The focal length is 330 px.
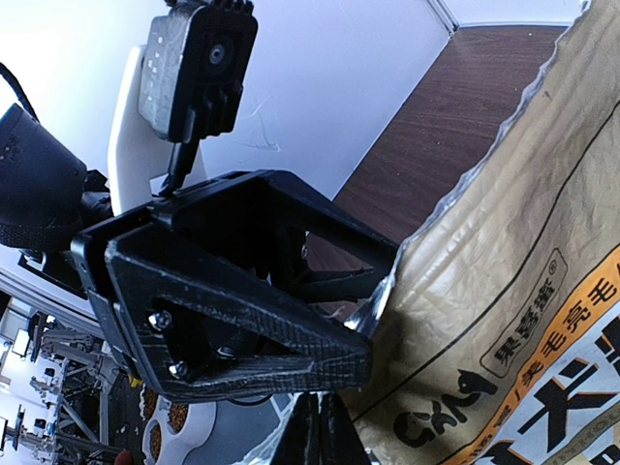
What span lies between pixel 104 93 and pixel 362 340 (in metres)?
0.55

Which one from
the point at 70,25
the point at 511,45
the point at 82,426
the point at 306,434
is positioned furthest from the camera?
the point at 82,426

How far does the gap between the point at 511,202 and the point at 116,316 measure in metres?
0.13

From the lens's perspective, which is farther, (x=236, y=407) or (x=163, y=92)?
(x=236, y=407)

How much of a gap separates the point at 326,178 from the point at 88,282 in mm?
573

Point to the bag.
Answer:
[513, 310]

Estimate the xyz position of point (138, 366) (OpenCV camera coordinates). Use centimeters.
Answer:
(-6.7, 5.2, 10.5)

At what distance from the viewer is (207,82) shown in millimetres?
105

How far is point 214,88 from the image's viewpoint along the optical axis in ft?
0.36

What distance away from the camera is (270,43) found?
1.722ft

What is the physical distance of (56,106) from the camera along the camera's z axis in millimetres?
392

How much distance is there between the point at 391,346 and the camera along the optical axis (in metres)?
0.09

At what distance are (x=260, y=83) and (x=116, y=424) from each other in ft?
12.61

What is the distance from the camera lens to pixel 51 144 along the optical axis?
0.406 feet

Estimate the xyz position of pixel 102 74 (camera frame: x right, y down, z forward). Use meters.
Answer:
(-0.340, -0.250, 0.409)

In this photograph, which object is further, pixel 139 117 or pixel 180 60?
pixel 139 117

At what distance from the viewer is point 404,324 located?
84 millimetres

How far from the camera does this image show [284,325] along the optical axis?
81mm
